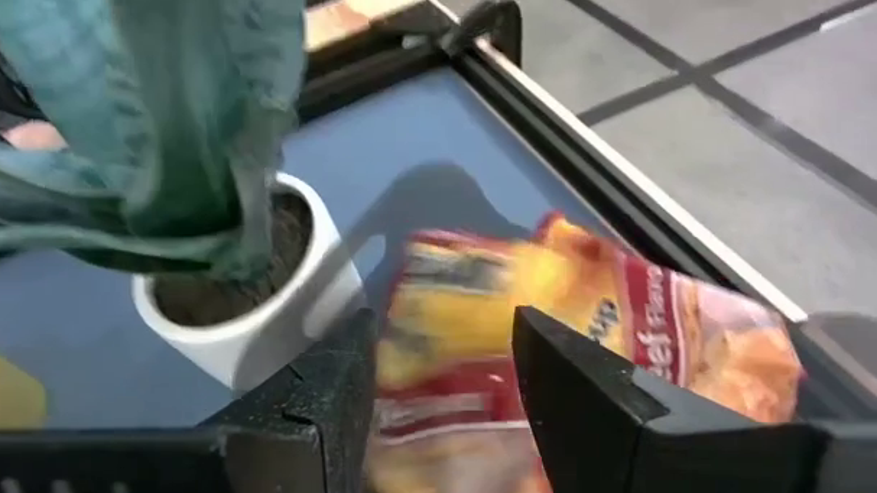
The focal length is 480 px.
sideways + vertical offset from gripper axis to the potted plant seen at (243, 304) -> 8.2 cm left; 3.5 cm down
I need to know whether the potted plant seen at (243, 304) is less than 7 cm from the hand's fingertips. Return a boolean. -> false
